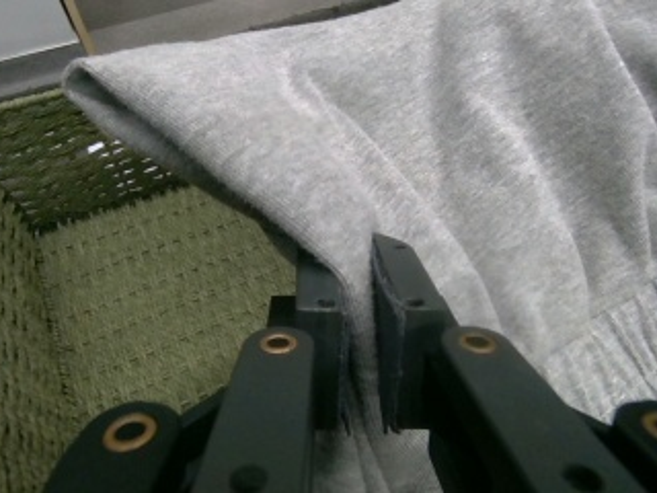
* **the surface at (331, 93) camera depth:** 11.3 cm
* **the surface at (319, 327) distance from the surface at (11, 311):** 25.2 cm
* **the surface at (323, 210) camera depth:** 8.8 cm
